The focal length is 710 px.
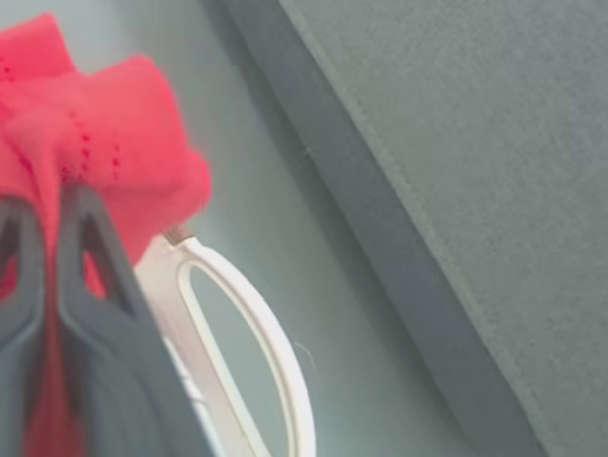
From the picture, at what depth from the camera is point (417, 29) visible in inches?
18.33

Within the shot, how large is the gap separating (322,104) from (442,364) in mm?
194

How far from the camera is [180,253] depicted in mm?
340

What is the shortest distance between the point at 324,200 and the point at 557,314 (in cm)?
22.8

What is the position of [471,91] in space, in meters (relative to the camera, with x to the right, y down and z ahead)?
(0.093, -0.080, 0.451)

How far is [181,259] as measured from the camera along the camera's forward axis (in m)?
0.342

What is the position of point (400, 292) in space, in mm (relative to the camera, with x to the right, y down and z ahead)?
(63, 43, 550)

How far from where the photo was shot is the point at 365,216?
55.4 cm

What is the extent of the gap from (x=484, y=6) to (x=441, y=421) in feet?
1.018

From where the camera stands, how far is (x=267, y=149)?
624mm

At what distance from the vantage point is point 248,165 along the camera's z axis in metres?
0.605

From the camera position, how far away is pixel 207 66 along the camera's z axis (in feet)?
2.077

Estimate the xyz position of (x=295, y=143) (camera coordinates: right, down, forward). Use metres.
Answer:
(-0.006, -0.073, 0.644)

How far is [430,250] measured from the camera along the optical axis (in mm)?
496

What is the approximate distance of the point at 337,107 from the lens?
0.528 metres

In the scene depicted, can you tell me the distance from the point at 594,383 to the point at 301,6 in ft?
0.953

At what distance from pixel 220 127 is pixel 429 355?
23.2 cm

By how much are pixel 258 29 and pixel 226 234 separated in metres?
0.171
